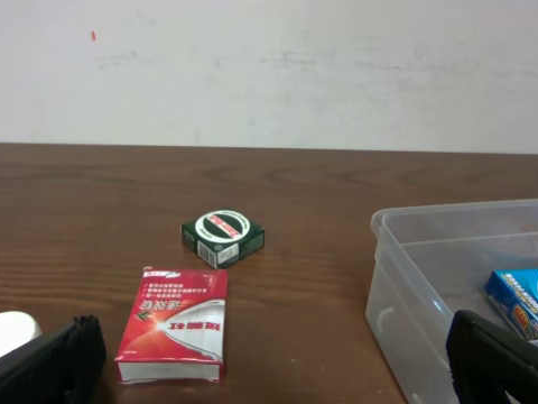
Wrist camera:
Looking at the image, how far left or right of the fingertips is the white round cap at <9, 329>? Left by 11.8 centimetres.
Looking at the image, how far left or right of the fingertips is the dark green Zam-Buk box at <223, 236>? Left by 4.4 centimetres.
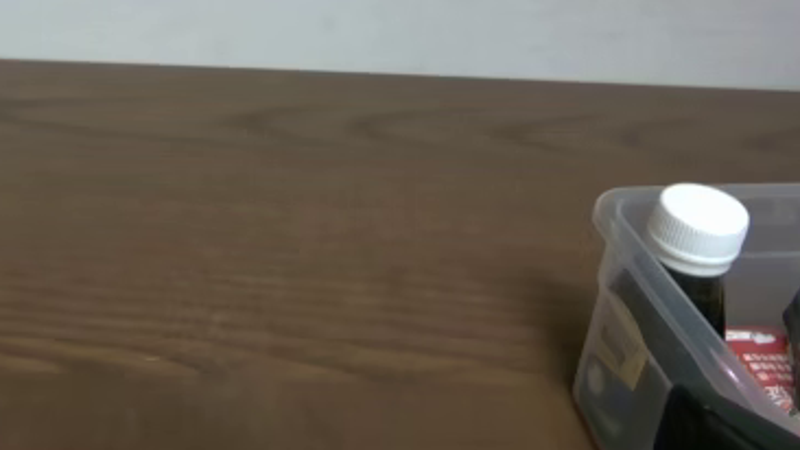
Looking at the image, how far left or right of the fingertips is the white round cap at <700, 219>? Right by 13.5 centimetres.
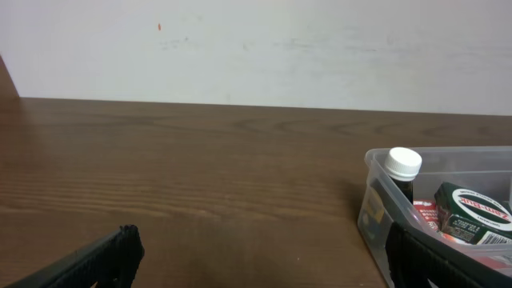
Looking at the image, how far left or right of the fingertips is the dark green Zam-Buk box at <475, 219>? Right by 20.8 centimetres.
